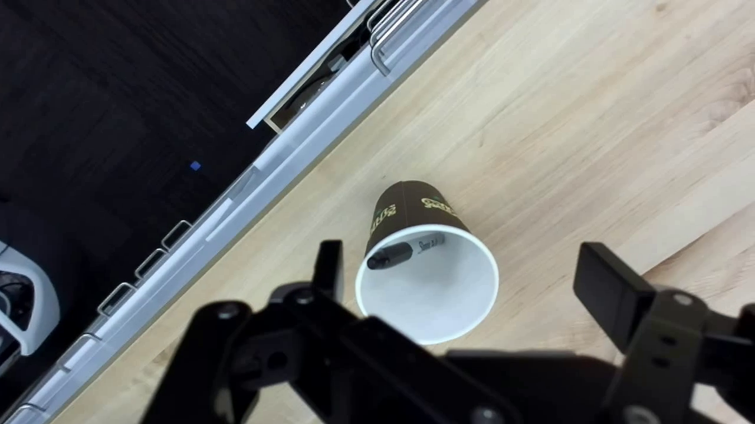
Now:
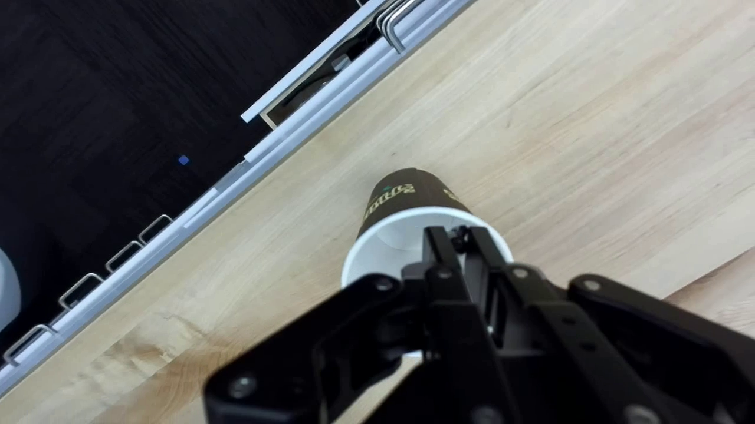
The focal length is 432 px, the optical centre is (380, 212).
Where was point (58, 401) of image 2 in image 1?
[117, 403]
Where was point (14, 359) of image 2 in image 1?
[64, 365]
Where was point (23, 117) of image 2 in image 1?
[42, 138]
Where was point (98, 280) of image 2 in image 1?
[130, 288]
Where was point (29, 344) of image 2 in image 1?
[76, 351]
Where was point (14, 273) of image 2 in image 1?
[50, 284]
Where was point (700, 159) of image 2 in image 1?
[654, 159]
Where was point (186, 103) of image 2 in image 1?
[192, 112]
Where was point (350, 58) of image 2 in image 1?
[345, 58]
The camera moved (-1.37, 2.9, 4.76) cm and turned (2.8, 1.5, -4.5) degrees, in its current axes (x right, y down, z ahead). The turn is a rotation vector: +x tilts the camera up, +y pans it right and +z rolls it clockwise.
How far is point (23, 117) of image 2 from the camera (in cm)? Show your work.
Match in image 1: (42, 138)
Lens distortion: small
Without the rotation = (42, 138) rotated by (-2.8, -1.5, 4.5) degrees = (33, 131)
Disparity in y = 131 - 117 = 14 px
Pixels from centre = 131 - 212 = -81 px
Depth = (focal length * move down - pixels from centre * move ahead) / disparity = (432 * 2.9 - (-81) * 4.76) / 14 = (1252.8 - (-385.56)) / 14 = 1638.36 / 14 = 117.0 cm
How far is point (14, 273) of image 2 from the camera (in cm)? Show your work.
Match in image 1: (50, 284)
Lens distortion: small
Without the rotation = (50, 284) rotated by (-2.8, -1.5, 4.5) degrees = (23, 280)
Disparity in x = 23 - 14 = 9 px, too small to triangulate
Depth by eye: about 110.4 cm
